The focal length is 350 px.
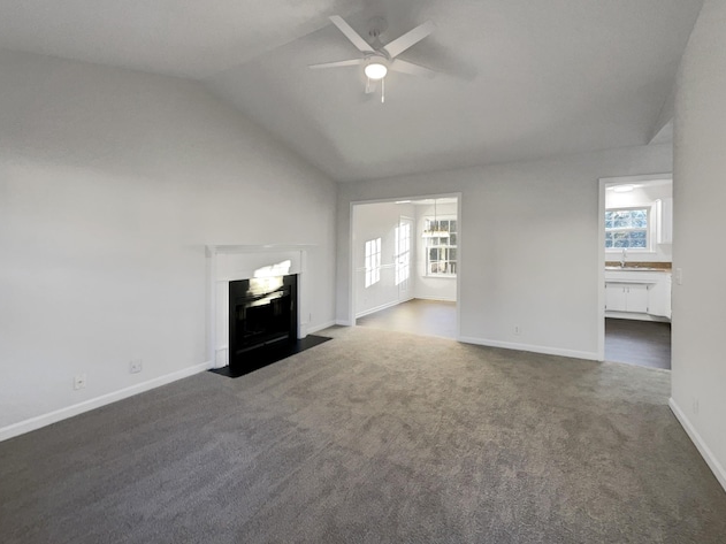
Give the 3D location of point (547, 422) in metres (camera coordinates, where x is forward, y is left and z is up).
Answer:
(2.75, -1.43, -1.17)

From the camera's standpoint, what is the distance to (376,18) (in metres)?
2.70

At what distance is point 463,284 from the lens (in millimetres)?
5034

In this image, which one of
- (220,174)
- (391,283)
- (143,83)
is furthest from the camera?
(391,283)

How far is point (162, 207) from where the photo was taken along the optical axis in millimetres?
3442

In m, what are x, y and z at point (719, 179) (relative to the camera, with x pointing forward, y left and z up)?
(2.05, -2.06, 0.53)

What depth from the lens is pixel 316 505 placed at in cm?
185

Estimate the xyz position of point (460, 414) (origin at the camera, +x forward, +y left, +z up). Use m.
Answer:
(2.88, -0.80, -1.16)

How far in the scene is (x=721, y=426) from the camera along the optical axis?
80.1 inches

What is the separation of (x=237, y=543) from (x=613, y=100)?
4.42m

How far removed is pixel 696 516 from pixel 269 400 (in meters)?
2.84

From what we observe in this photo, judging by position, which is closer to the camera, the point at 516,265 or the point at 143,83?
the point at 143,83

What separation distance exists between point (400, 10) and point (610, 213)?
647 centimetres

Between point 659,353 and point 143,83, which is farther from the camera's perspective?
point 659,353

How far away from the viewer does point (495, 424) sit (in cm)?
271

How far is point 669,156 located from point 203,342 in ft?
18.1

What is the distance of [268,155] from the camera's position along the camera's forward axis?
4631 millimetres

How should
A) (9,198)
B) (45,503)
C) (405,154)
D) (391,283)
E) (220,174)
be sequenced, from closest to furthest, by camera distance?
(45,503) < (9,198) < (220,174) < (405,154) < (391,283)

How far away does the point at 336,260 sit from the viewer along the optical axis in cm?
613

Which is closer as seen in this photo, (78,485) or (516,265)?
(78,485)

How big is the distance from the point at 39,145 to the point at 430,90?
130 inches

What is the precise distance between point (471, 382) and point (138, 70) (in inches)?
169

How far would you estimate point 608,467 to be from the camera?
7.16ft
